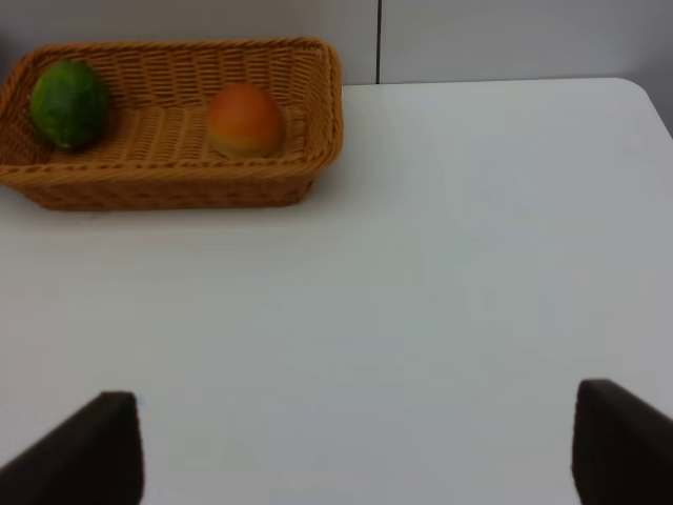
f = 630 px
### Which is nearer in depth, the point at <23, 28> or the point at <347, 255>?
the point at <347, 255>

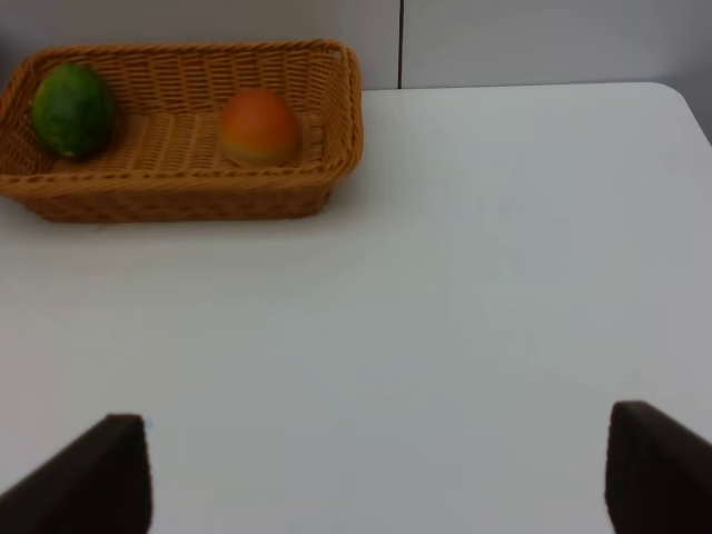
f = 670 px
### Which is nearer in depth, the point at <473, 260> or the point at <437, 102>?
the point at <473, 260>

